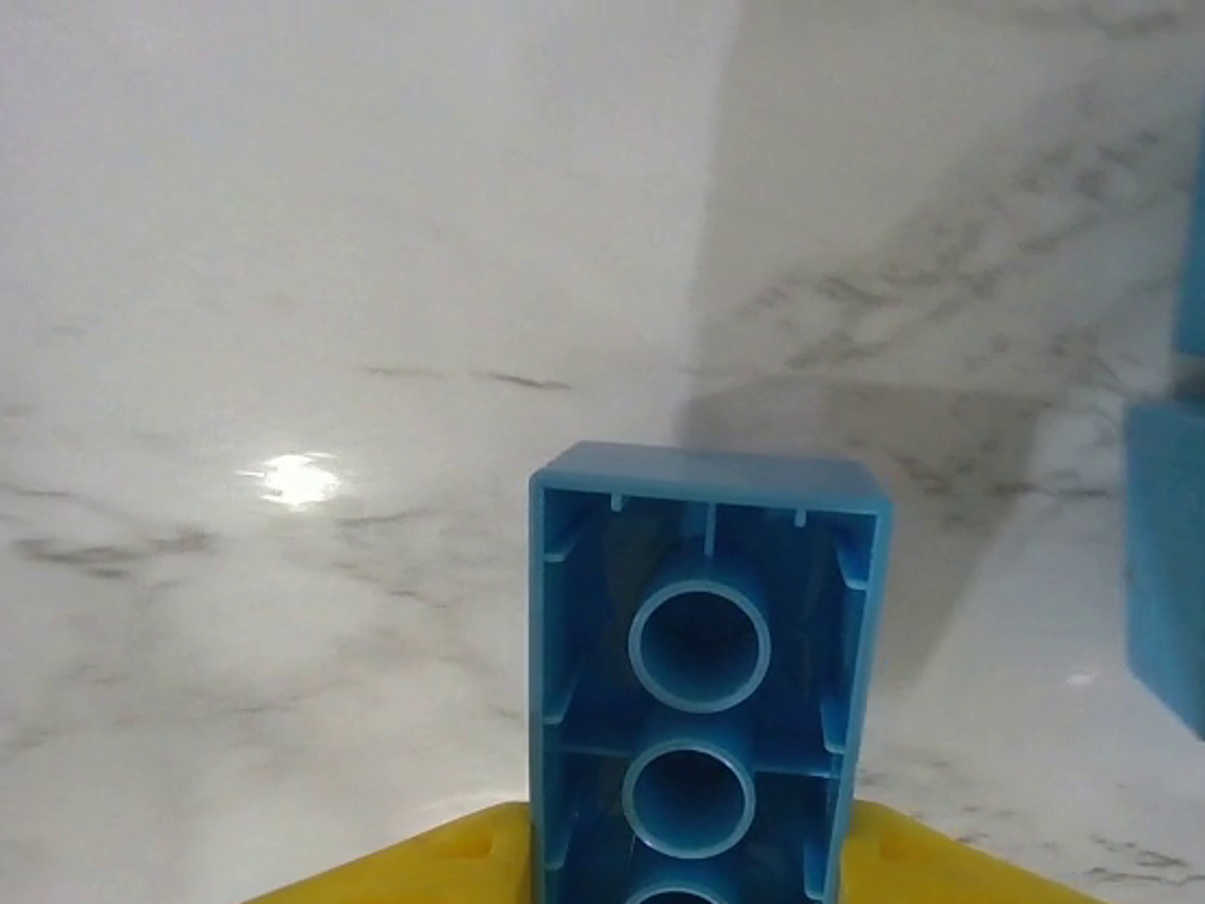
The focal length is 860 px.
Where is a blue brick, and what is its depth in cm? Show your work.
Position in the image: (705, 748)
Endpoints: (531, 741), (858, 745)
Size in pixels = √((858 − 531)² + (745 − 741)²) = 327 px
Real size ≈ 3.0 cm
Distance = focal length × real size ÷ size in pixels = 860 × 3.0 ÷ 327 = 7.9 cm
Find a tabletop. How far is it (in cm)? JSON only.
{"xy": [308, 217], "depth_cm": 10.4}
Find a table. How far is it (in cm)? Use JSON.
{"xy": [297, 478], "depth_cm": 11.2}
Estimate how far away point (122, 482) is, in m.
0.115
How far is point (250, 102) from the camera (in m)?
0.102
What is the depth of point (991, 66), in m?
0.092
